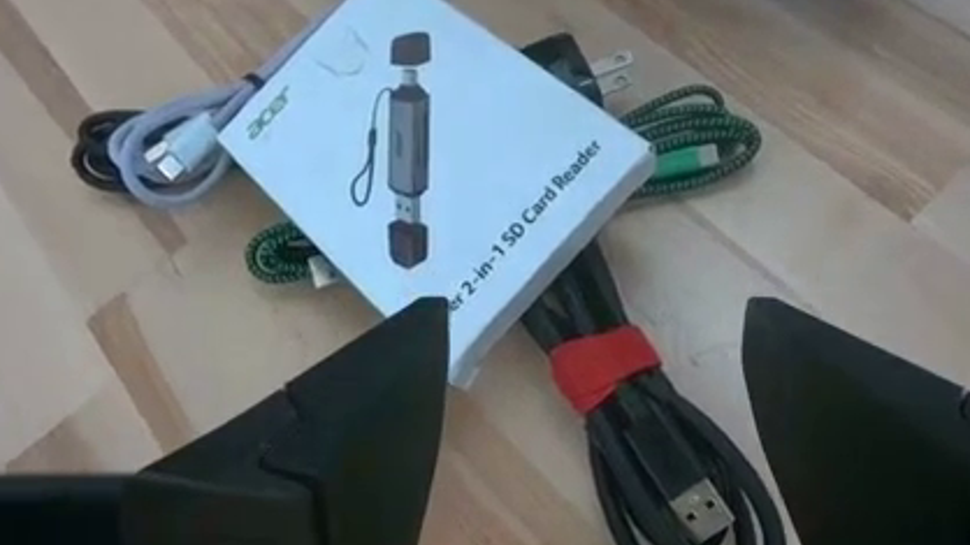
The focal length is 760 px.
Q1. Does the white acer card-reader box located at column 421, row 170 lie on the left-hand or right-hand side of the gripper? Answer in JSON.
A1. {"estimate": "left"}

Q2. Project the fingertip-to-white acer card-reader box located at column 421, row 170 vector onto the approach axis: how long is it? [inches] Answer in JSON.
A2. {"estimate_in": 5}

